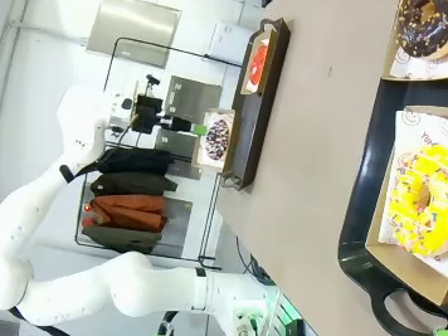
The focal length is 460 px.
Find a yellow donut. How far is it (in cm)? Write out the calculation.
Pixel: (433, 198)
Endpoints: (421, 254), (443, 146)
Apparent span = √((443 - 421)² + (254 - 146)²) = 110 px
Real span ≈ 9.2 cm
Depth = focal length × real span / apparent span = 460 × 9.2 / 110 = 38.5 cm
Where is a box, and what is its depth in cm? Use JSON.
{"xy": [441, 290], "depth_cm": 34.7}
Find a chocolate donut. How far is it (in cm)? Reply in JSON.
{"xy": [433, 6], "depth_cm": 39.4}
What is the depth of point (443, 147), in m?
0.363
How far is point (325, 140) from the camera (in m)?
0.667
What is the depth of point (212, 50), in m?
4.294
